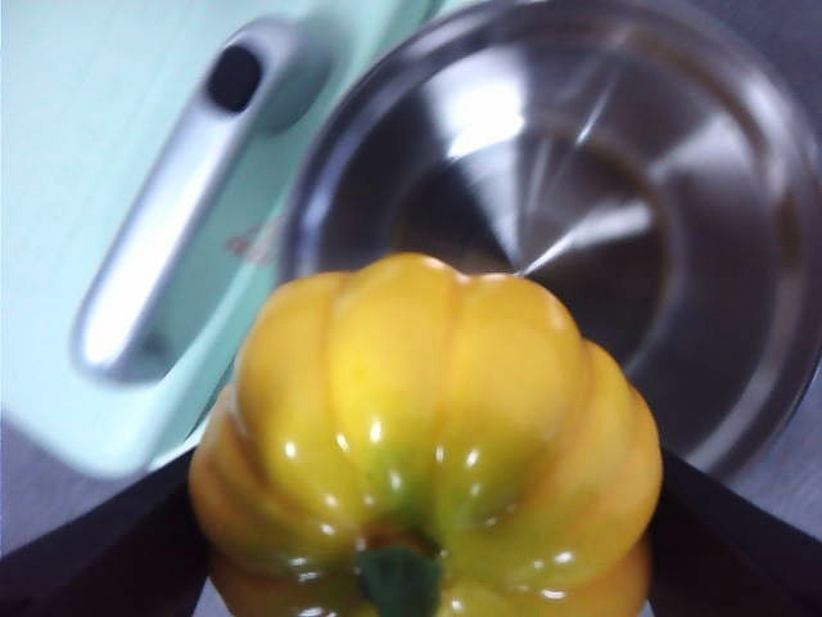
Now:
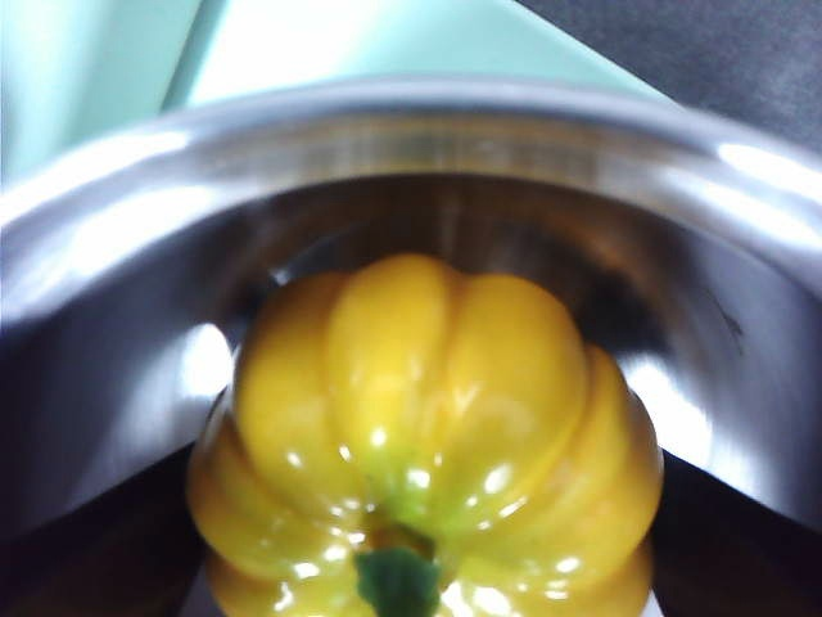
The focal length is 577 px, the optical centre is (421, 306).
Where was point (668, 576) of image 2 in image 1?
on the gripper
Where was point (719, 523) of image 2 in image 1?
on the gripper
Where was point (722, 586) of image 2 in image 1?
on the gripper
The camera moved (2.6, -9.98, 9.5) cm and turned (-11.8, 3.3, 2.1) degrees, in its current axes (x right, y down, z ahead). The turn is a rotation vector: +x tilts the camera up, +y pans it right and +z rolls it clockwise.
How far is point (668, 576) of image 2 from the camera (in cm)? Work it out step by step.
In image 1: it moves with the camera, so can't triangulate
Depth by eye ~ 9.8 cm
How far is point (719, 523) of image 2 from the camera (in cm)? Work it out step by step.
In image 1: it moves with the camera, so can't triangulate
Depth by eye ~ 8.3 cm
